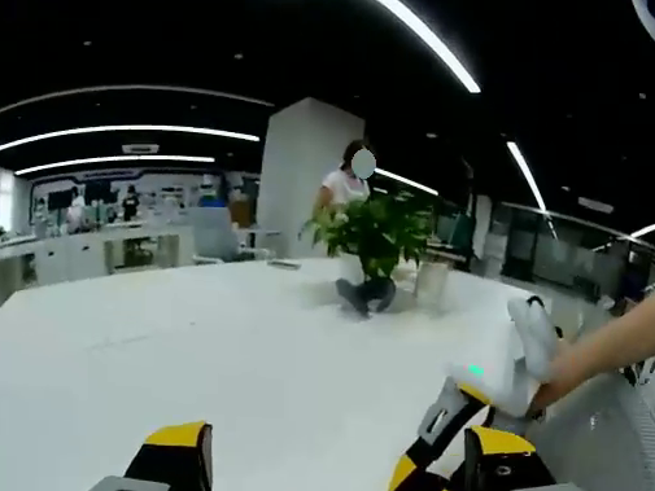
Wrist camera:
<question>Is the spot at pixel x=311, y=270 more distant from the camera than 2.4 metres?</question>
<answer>nope</answer>
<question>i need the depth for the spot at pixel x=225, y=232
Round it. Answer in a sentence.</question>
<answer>I'd say 2.0 metres.</answer>
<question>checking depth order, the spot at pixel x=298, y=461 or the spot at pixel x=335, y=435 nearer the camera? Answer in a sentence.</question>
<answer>The spot at pixel x=298, y=461 is closer.</answer>
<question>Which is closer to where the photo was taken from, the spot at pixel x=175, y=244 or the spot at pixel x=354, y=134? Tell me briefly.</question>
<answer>Closer: the spot at pixel x=175, y=244</answer>
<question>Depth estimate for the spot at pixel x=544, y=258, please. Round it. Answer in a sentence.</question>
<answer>The depth is 3.5 metres.</answer>
